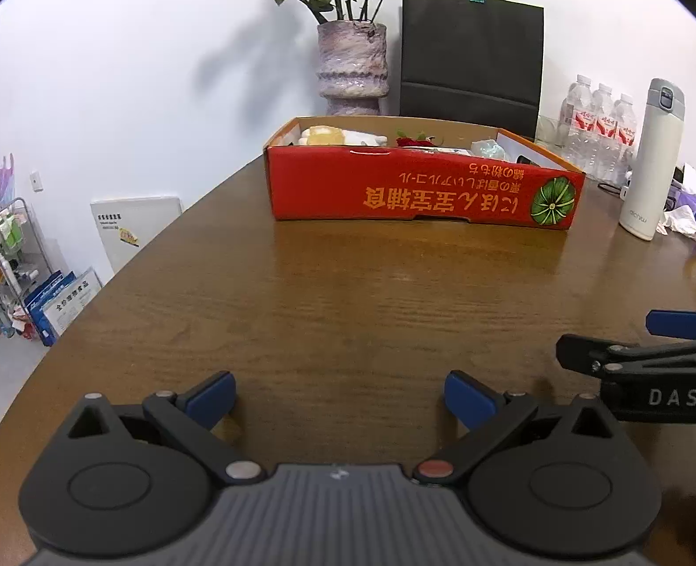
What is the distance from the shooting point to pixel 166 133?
0.71 metres

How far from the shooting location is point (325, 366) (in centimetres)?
16.8

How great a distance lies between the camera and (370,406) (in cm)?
14.9

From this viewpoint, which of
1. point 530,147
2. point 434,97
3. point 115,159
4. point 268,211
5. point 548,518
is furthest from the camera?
point 115,159

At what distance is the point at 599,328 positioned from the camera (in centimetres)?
18.6

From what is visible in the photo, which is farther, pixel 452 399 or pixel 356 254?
pixel 356 254

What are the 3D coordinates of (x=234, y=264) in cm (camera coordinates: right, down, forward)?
(-8.8, -1.4, 24.5)

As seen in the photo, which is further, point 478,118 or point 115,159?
point 115,159

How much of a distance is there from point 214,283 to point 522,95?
1.868ft

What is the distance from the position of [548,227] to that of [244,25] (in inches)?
28.09

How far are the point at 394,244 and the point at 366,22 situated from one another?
0.43 metres

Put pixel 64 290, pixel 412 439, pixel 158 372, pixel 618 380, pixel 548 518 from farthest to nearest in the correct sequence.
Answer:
pixel 64 290 > pixel 158 372 > pixel 412 439 > pixel 618 380 > pixel 548 518

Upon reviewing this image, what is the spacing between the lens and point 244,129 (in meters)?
0.69

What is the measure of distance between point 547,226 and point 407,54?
38.0cm

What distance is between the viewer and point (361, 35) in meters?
0.44

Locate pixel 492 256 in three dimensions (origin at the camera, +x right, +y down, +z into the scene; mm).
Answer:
(121, -22, 259)

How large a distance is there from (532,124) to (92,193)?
125.4cm

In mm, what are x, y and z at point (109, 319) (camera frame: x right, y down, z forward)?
(-172, 25, 191)

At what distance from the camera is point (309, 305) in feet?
0.68

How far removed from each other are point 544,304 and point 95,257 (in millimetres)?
1400

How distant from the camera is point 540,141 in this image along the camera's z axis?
539 millimetres

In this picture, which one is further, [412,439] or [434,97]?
[434,97]

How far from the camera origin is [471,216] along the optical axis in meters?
0.30
